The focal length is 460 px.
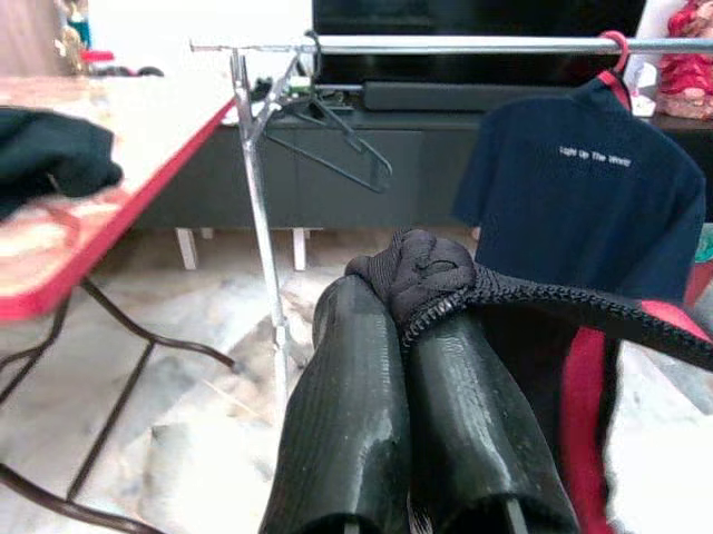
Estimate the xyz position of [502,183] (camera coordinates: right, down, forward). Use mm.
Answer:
(256, -154, 795)

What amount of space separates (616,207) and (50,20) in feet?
5.378

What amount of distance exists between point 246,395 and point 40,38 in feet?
3.981

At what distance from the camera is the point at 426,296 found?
75mm

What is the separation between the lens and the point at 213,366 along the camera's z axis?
1198 mm

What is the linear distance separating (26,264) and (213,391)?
34.89 inches

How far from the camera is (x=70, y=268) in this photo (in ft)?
1.036

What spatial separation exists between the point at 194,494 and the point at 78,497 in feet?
0.738

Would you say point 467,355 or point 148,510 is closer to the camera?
point 467,355

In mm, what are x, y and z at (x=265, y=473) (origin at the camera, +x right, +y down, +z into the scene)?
(-197, 431, 947)

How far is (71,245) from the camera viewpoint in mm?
333

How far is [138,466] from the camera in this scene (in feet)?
3.123

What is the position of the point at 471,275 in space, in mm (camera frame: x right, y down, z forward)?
(20, 1, 80)

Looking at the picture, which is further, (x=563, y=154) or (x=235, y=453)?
(x=235, y=453)

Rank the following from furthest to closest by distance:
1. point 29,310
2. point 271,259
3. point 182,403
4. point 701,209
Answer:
point 182,403, point 271,259, point 701,209, point 29,310

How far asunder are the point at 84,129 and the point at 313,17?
1134 millimetres

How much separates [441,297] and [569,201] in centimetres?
73.6

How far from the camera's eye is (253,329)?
1327mm

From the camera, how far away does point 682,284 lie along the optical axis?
655 millimetres

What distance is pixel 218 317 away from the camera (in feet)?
4.505

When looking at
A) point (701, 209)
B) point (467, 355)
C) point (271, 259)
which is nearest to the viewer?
point (467, 355)

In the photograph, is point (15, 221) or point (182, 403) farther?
point (182, 403)

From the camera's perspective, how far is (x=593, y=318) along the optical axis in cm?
7.5
